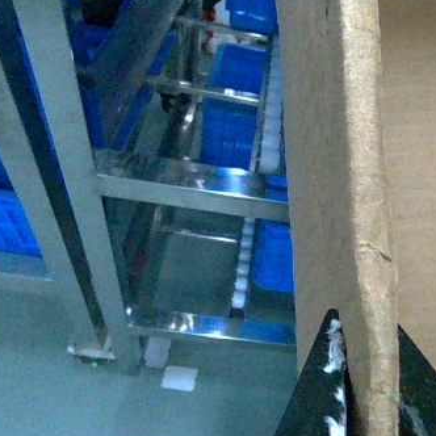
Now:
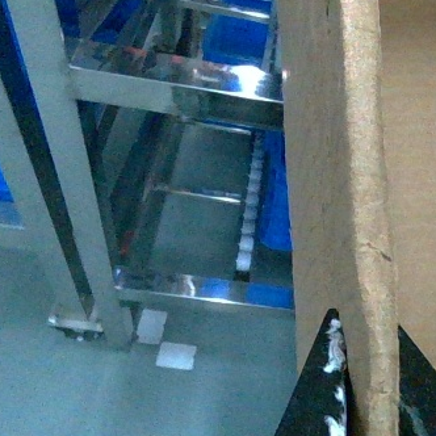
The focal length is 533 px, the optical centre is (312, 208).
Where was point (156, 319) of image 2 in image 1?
[161, 346]
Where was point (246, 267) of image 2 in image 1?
[240, 305]
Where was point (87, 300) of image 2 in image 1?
[101, 331]
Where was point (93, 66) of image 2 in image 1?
[116, 173]
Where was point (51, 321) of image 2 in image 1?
[70, 350]
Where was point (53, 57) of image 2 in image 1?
[84, 169]
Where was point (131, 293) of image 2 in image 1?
[140, 329]
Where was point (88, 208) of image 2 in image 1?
[107, 267]
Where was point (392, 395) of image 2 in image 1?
on the gripper
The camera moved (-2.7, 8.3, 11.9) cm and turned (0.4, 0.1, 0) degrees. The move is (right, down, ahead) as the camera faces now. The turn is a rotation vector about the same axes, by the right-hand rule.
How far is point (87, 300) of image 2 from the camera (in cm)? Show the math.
Match in image 1: (101, 331)
Lens distortion: small
Without the rotation = (101, 331) rotated by (-0.4, -0.1, 0) degrees = (100, 335)
Disparity in y = 335 - 300 = 35 px
Pixels from centre = 335 - 208 = 127 px
Depth = (focal length × move down - pixels from centre × move ahead) / disparity = (533 × 8.3 - 127 × 11.9) / 35 = (4423.9 - 1511.3) / 35 = 2912.6 / 35 = 83.2 cm
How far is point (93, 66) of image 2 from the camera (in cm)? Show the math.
Match in image 1: (116, 173)
Lens distortion: small
Without the rotation = (116, 173) rotated by (-0.4, -0.1, 0) degrees = (115, 177)
Disparity in y = 177 - 66 = 111 px
Pixels from centre = 177 - 208 = -31 px
Depth = (focal length × move down - pixels from centre × move ahead) / disparity = (533 × 8.3 - (-31) × 11.9) / 111 = (4423.9 - (-368.9)) / 111 = 4792.8 / 111 = 43.2 cm
